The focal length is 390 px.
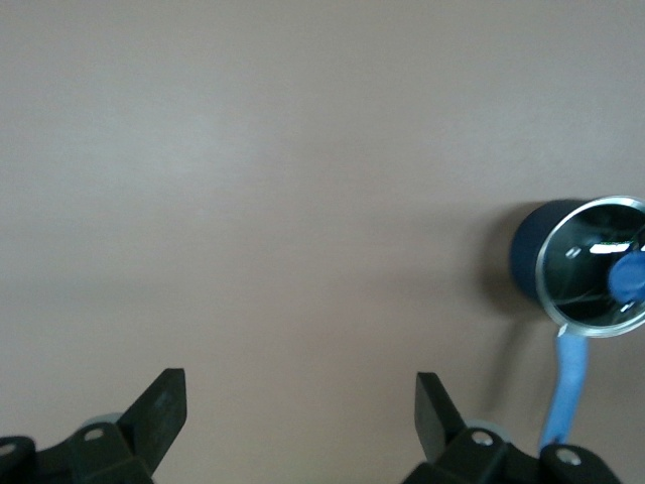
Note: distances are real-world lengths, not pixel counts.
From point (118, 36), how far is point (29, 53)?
120mm

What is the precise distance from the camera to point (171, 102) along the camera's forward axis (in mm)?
522

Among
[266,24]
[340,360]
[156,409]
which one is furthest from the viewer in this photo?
[340,360]

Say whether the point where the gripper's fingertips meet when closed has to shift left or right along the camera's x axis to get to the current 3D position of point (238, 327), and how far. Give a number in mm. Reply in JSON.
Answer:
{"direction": "left", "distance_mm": 118}

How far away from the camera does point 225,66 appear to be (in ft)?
1.691

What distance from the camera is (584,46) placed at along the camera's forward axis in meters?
0.512

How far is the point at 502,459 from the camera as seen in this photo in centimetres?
9.8

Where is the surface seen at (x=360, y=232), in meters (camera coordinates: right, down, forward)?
(0.049, -0.020, 0.551)

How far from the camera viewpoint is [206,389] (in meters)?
0.589

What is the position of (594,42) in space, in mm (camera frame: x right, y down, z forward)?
(354, -268, 511)

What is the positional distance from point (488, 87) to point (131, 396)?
68.2 centimetres

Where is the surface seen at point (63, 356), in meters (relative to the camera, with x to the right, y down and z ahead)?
(-0.393, 0.165, 0.581)

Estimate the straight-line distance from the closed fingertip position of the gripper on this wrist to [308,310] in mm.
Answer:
406

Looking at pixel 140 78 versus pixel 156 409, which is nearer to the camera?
pixel 156 409

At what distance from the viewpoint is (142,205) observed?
1.786ft

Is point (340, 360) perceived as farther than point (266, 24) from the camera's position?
Yes

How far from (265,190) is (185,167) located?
0.113 metres

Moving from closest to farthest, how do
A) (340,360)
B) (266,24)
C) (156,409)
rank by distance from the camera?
(156,409) < (266,24) < (340,360)

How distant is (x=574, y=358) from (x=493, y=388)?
0.444ft

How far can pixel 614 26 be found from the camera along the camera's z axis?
508 mm

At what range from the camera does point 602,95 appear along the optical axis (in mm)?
521

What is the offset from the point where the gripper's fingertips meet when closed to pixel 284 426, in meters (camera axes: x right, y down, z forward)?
(-0.053, 0.214, 0.434)

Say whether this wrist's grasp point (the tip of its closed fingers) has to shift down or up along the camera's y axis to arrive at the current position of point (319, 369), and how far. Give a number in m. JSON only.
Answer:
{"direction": "down", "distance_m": 0.122}

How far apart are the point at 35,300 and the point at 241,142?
1.256ft

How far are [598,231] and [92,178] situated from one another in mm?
690

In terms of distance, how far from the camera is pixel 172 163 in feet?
1.756

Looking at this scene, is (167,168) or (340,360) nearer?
(167,168)
